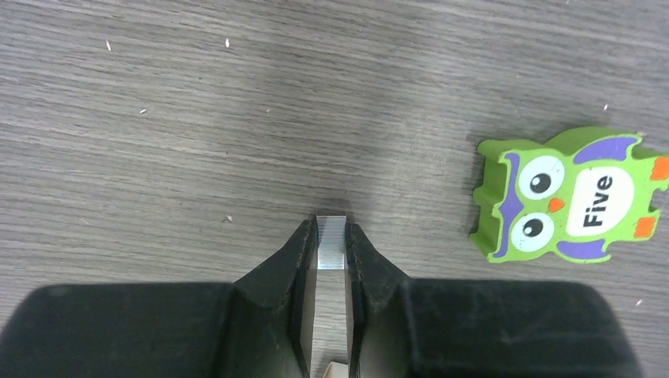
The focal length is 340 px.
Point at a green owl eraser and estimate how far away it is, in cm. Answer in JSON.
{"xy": [568, 193], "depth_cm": 13.3}
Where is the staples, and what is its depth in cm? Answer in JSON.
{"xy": [331, 247], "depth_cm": 15.0}
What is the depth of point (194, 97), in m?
0.131
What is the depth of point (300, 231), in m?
0.133
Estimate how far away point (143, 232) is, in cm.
14.9
